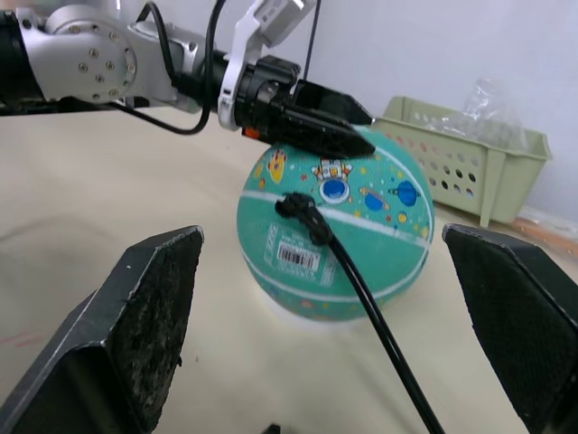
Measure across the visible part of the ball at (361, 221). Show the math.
Actual span ≈ 15.3 cm
Endpoints: (241, 248), (432, 206)
Apparent span = sqrt((432 - 241)^2 + (248 - 206)^2) = 196 px
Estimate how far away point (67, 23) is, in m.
0.23
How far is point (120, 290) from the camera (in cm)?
6.3
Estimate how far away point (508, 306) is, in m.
0.07
